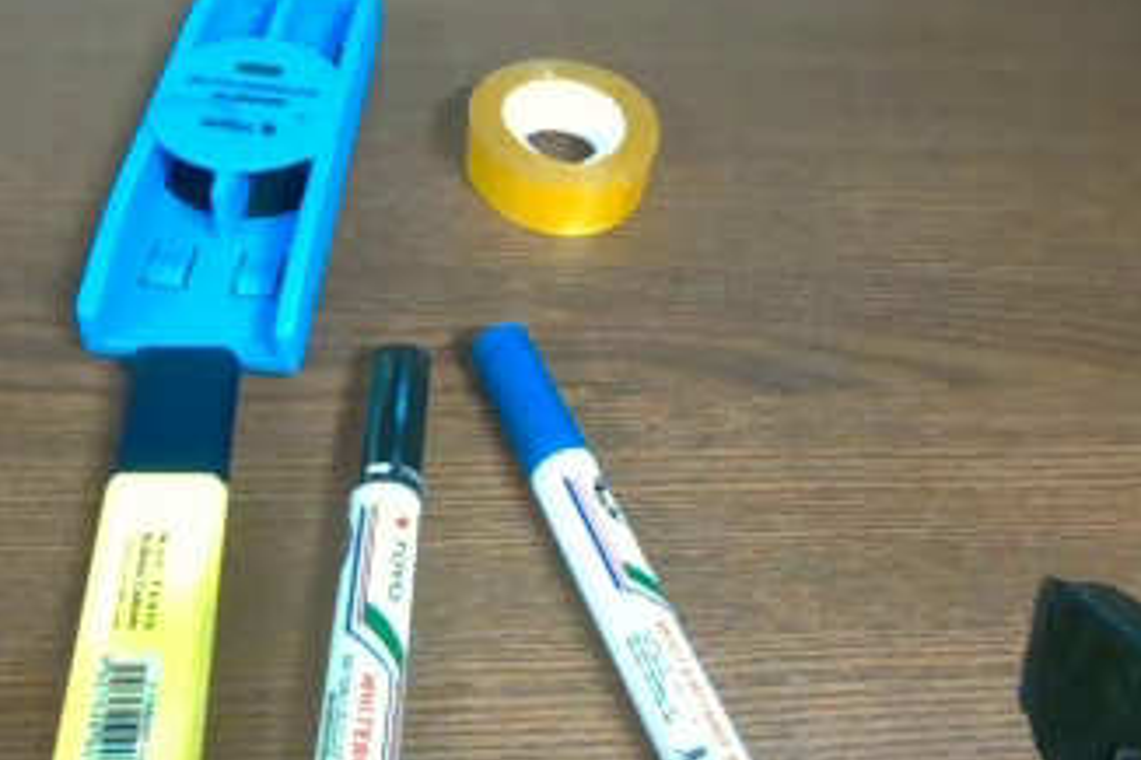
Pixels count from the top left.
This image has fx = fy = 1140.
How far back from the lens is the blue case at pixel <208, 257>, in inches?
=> Approximately 11.3 in.
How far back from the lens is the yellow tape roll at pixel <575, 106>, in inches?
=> Approximately 13.2 in.
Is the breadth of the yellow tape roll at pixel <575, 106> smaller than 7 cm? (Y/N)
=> Y
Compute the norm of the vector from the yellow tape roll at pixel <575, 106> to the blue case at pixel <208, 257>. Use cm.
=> Looks like 11.6 cm.
